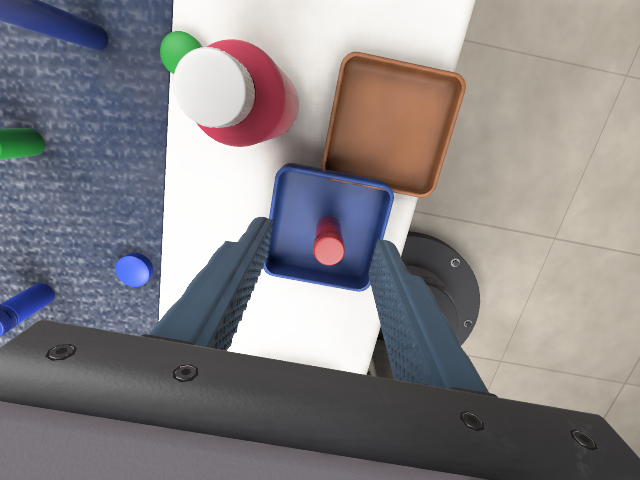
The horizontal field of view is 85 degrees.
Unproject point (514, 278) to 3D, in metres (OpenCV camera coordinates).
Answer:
(0.605, 0.120, 1.078)

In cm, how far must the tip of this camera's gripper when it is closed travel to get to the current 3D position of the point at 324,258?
2.2

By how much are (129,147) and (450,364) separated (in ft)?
0.871

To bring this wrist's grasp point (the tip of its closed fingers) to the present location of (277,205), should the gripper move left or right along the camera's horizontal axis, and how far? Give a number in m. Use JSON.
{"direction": "left", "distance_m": 0.034}

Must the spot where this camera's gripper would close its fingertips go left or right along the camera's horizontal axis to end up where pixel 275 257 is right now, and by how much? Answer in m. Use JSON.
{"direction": "left", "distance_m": 0.038}

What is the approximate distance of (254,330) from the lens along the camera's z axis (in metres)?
0.315

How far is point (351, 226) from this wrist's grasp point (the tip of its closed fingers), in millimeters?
75

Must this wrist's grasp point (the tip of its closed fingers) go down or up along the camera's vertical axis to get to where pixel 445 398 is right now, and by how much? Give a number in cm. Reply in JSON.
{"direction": "down", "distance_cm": 3.0}

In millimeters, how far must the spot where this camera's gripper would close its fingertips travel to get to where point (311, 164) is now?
85

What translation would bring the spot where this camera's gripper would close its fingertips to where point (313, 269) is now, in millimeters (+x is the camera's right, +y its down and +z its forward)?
(-6, 20, 79)

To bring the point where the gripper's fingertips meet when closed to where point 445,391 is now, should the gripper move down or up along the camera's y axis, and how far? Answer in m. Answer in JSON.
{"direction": "down", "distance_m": 0.029}

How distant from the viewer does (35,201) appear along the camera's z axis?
0.278m

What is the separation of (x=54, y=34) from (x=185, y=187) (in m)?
0.116

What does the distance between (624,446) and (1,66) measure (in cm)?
37.6

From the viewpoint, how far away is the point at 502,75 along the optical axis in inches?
35.14

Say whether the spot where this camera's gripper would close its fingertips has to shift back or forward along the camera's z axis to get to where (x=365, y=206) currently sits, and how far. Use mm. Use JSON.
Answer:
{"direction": "forward", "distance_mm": 64}

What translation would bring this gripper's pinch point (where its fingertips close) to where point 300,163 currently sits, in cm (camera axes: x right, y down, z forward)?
(-1.6, -6.3, 5.7)

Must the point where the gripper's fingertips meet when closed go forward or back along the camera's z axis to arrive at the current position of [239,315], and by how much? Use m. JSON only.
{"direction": "back", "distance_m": 0.069}

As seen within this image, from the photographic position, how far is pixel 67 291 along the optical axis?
11.97 inches

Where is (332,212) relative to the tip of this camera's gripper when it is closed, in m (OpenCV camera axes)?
(0.009, -0.026, 0.066)
